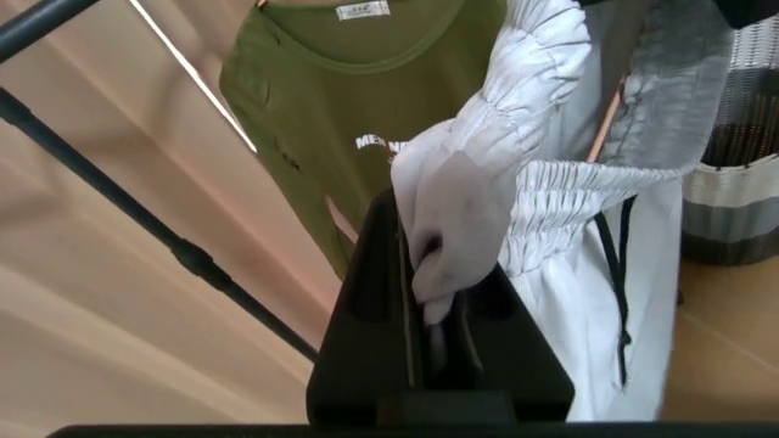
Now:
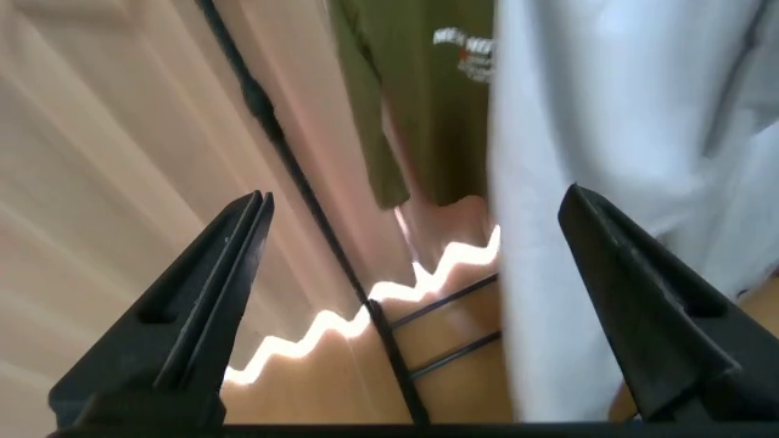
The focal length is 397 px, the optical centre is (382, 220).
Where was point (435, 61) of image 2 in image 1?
[362, 163]
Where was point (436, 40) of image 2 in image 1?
[359, 145]
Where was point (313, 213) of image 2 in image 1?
[283, 334]
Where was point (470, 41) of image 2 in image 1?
[391, 144]
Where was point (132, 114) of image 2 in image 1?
[76, 285]
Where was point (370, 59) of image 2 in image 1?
[302, 170]
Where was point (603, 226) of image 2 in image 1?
on the gripper
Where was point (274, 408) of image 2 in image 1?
out of view
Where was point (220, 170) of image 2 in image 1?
[185, 303]
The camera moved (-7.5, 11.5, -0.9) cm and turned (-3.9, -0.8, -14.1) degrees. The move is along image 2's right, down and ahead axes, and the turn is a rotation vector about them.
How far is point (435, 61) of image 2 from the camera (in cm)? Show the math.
Match in image 1: (362, 163)
Lens distortion: small
Corrected for the turn = (362, 163) rotated by (3.9, 0.8, 14.1) degrees = (385, 133)
Parallax in y = 133 - 61 = 72 px
Pixels from centre = 133 - 220 = -87 px
Depth = (focal length · move down - pixels from centre · move ahead) / parallax = (397 · 11.5 - (-87) · (-0.9)) / 72 = (4565.5 - 78.3) / 72 = 4487.2 / 72 = 62.3 cm
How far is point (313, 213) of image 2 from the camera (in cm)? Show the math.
Match in image 1: (283, 334)
Lens distortion: small
Corrected for the turn = (283, 334) rotated by (3.9, 0.8, 14.1) degrees = (269, 279)
Parallax in y = 279 - 213 = 66 px
Pixels from centre = 279 - 220 = 59 px
Depth = (focal length · move down - pixels from centre · move ahead) / parallax = (397 · 11.5 - 59 · (-0.9)) / 66 = (4565.5 - (-53.1)) / 66 = 4618.6 / 66 = 70.0 cm
